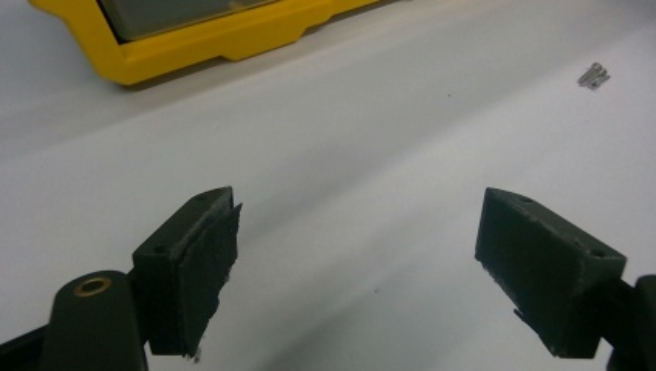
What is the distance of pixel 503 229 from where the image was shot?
3.54 inches

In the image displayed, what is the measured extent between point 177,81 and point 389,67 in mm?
151

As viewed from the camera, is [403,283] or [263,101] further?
[263,101]

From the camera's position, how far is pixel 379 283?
0.166 meters

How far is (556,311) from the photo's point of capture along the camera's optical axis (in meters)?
0.073

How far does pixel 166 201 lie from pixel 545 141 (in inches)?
9.40

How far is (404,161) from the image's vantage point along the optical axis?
8.11 inches

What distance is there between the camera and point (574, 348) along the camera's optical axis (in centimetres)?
7.2

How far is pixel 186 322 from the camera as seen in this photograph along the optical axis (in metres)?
0.066

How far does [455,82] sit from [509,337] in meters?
0.173

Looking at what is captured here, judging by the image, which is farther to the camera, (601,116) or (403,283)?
(601,116)

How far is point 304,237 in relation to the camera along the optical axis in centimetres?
17.6

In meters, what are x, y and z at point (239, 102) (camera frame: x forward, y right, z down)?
(0.222, -0.059, -0.055)

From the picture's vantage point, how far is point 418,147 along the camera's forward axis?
213 mm

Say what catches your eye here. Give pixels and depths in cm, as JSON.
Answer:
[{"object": "screws", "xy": [593, 74], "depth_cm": 26.2}]

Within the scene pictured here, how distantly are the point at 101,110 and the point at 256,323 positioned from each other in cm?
16.6

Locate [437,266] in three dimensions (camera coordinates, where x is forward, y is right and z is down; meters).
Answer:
(0.172, 0.056, 0.042)

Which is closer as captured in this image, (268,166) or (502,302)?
(502,302)
